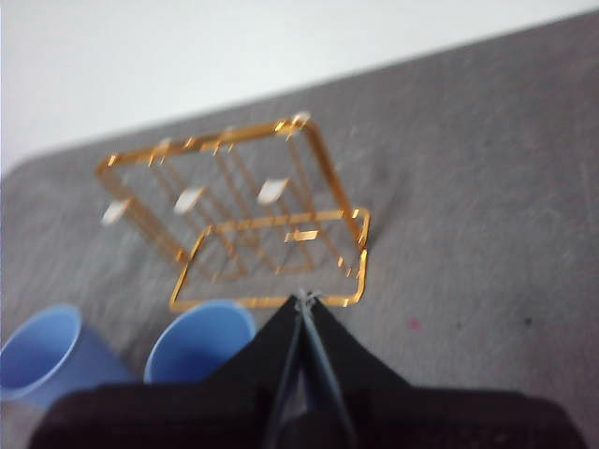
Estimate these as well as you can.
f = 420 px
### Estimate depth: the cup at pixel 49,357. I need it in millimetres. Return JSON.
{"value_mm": 389}

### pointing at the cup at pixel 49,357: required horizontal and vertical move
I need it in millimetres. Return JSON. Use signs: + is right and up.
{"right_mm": -236, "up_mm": -184}

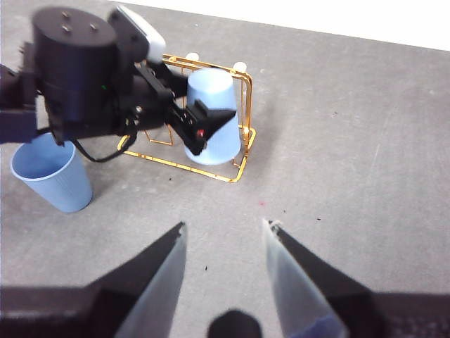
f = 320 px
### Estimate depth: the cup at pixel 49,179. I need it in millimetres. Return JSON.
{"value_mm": 403}

